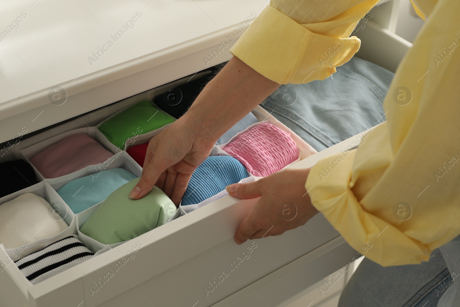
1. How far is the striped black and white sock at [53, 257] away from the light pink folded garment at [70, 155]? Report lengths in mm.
About 172 millimetres apart.
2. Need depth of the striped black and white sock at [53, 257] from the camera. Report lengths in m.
0.675 metres or so.
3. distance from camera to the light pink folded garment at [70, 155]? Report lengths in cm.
Close to 81.0 centimetres.
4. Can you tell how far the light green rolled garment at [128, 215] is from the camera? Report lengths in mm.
The camera is 709 millimetres from the light green rolled garment at [128, 215].
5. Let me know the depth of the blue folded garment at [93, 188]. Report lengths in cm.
That's 77.0 centimetres.
